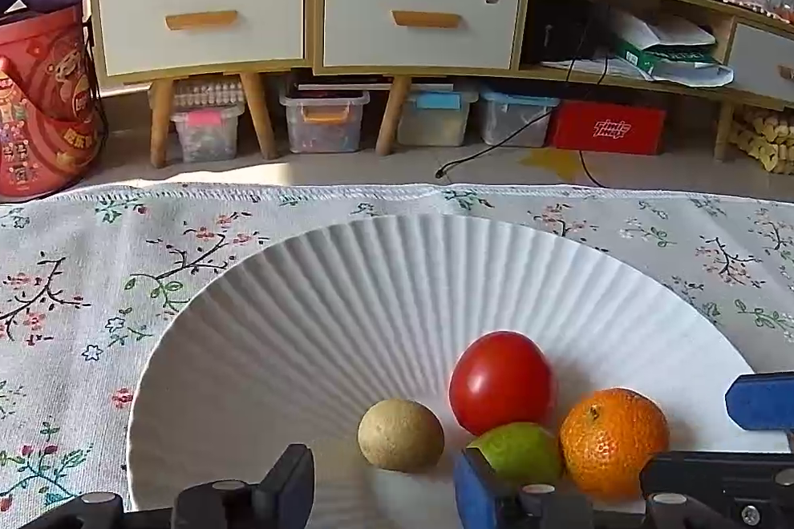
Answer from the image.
The red bucket at 28,97 is how far from the white ribbed plate at 385,289?
=> Roughly 0.987 meters
The tan round fruit at 401,435 is how far from the orange at 615,442?
=> Roughly 0.064 meters
The wooden cabinet at 305,9 is how far from the red tomato at 499,381?
=> Roughly 0.925 meters
For my lab report, what is the width of the tan round fruit at 401,435?
=> Roughly 0.027 meters
